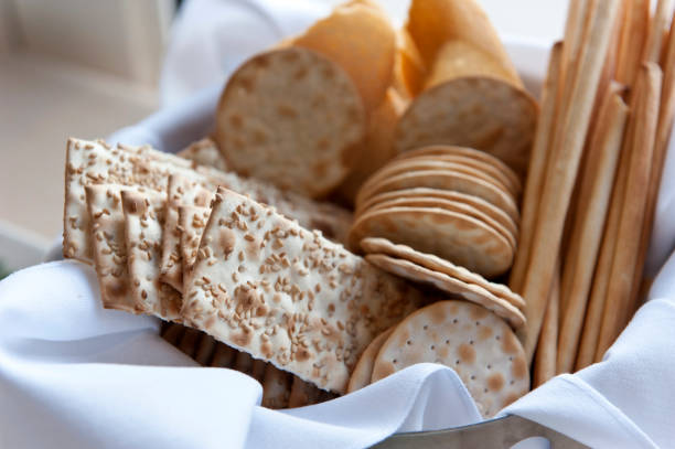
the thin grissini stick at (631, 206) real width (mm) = 8
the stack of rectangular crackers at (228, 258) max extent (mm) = 134
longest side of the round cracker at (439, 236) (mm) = 65
